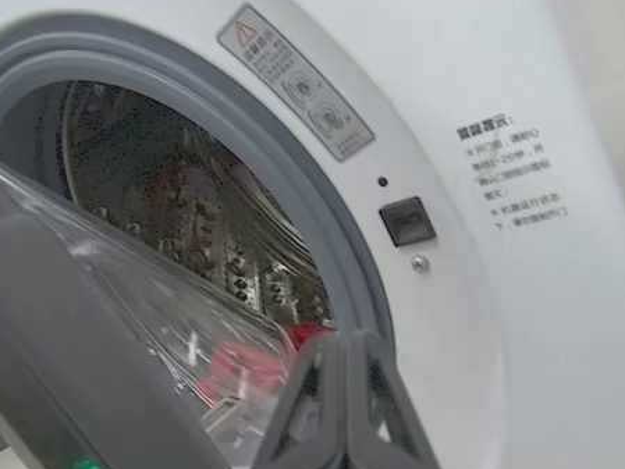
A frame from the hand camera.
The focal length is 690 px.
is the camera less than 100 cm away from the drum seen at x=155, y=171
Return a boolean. true
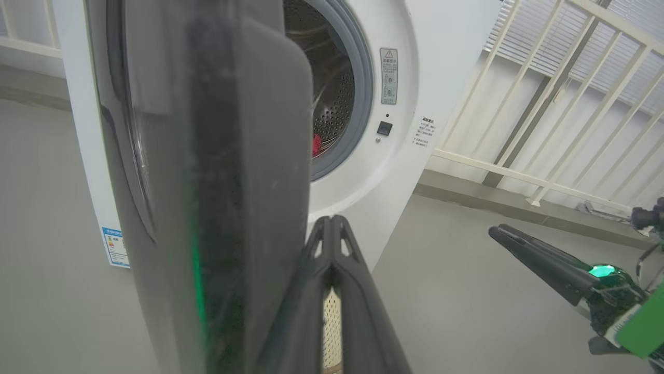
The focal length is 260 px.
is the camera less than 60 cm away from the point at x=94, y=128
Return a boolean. true
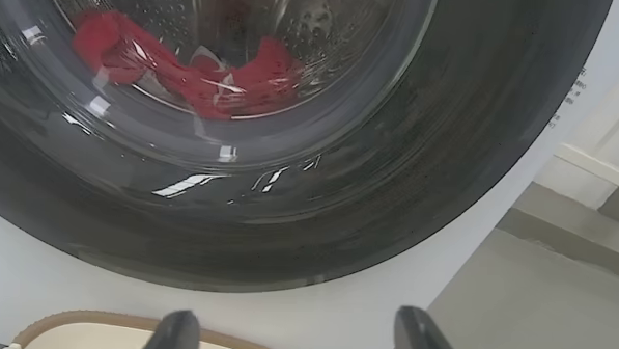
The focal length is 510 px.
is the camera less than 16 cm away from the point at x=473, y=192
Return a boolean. false
